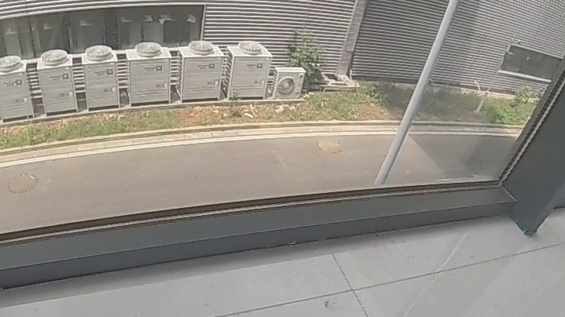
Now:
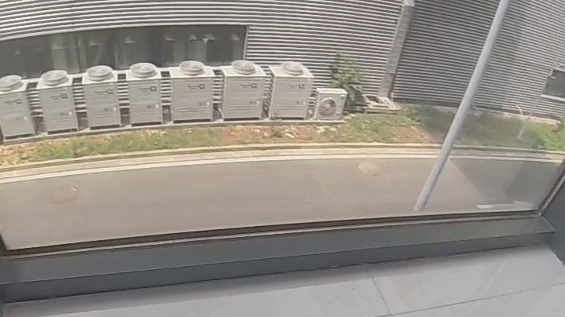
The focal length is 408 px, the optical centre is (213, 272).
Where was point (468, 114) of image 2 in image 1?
[426, 90]
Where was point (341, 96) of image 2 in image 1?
[299, 74]
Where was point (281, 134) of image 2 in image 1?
[240, 114]
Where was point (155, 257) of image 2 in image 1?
[111, 243]
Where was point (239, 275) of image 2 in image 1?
[198, 258]
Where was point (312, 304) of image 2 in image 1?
[273, 286]
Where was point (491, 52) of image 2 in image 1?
[450, 30]
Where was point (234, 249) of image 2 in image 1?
[192, 233]
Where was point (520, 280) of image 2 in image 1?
[481, 257]
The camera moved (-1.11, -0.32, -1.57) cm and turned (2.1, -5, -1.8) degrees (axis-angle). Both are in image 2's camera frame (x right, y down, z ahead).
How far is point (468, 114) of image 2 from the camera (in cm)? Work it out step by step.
In image 1: (426, 90)
Lens distortion: too large to triangulate
Depth ≈ 73.1 cm
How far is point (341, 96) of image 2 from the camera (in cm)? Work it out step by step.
In image 1: (299, 74)
Lens distortion: too large to triangulate
Depth ≈ 67.0 cm
